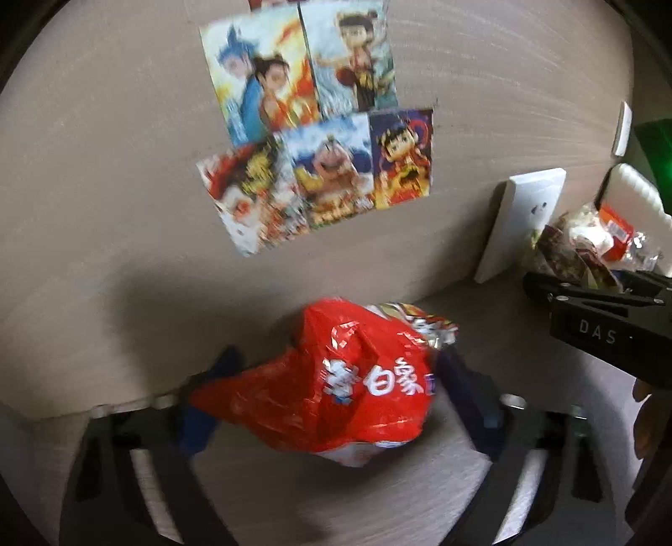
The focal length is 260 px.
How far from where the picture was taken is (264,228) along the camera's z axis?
0.088 meters

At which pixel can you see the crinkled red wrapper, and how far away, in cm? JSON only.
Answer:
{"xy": [336, 387], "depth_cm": 8.0}

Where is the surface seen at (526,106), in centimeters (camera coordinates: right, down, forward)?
(9.7, -9.0, 8.2)

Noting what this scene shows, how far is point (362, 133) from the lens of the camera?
2.98 inches

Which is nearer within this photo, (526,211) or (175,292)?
(175,292)

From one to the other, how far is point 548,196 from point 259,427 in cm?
21.7

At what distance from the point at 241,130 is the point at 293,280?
0.217ft

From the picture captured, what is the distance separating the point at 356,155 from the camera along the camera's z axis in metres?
0.081

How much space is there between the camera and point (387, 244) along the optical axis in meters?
0.118

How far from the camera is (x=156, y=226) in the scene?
0.069 metres

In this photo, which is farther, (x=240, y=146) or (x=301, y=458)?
(x=301, y=458)

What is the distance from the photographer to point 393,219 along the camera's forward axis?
10.9 centimetres

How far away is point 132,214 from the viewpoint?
0.202ft

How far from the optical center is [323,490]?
0.099 metres

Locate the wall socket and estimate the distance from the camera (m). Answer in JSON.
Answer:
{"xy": [521, 223], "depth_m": 0.137}

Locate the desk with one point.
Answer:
(378, 504)

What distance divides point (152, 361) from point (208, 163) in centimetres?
11.0

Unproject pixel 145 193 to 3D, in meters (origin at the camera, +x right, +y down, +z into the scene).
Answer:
(-0.059, -0.027, 0.060)

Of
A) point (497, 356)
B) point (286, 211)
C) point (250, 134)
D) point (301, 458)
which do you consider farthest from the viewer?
point (497, 356)

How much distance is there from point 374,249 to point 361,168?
4.1 centimetres
